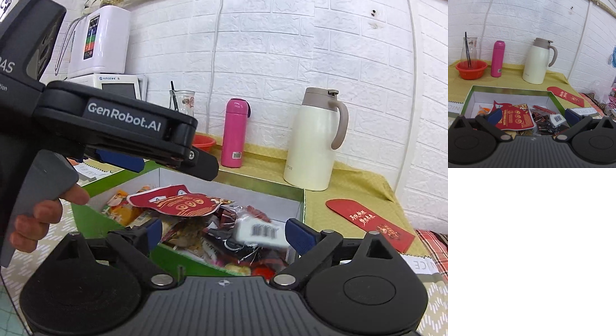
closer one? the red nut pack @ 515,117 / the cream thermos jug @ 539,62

The red nut pack.

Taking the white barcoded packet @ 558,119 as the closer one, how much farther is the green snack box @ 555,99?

7.8 centimetres.

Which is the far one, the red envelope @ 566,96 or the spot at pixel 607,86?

The spot at pixel 607,86.

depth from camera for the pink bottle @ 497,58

48.1 centimetres.

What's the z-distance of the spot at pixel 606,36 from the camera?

64.3 centimetres.

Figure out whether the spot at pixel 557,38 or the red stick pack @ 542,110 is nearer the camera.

The red stick pack @ 542,110.

